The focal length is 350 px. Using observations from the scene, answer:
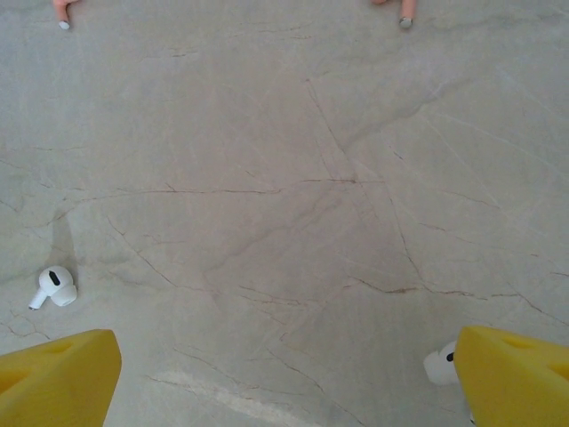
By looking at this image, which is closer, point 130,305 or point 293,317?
point 293,317

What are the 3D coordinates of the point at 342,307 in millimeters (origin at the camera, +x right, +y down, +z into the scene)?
(28, 42, 159)

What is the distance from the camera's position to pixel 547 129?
0.146 m

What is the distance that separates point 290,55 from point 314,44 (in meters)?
0.013

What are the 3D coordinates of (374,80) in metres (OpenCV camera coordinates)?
(0.046, -0.065, 0.168)

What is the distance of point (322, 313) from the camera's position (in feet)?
0.528

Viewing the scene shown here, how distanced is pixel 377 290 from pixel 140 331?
0.125 m

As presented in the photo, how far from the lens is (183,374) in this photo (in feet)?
0.576

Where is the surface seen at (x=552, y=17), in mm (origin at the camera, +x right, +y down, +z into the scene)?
(118, -86, 151)

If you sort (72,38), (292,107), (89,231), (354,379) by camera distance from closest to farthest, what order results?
(354,379) → (292,107) → (89,231) → (72,38)

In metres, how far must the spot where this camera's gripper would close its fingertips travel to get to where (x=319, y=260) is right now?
0.075

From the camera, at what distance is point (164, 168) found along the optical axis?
0.194m

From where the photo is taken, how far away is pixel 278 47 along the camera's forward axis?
18.5 centimetres

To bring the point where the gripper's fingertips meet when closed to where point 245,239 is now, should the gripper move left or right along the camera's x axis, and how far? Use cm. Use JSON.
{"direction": "left", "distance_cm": 1.9}

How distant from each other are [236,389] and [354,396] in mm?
56

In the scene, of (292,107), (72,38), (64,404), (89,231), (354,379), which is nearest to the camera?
(64,404)

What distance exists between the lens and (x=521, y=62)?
0.152 metres

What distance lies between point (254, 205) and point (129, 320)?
3.67 inches

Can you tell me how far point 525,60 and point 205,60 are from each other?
0.157m

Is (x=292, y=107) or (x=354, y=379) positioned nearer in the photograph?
(x=354, y=379)

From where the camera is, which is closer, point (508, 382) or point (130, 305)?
point (508, 382)

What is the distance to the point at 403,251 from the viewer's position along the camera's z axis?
0.509 feet

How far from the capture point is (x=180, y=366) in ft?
0.579

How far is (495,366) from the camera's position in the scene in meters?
0.077

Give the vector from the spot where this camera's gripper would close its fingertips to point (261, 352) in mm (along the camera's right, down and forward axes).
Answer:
(-10, 31, 74)

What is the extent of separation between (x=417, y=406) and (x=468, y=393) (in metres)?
0.068

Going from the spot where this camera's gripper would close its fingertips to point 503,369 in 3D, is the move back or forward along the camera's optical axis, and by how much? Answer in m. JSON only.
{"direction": "back", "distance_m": 0.019}
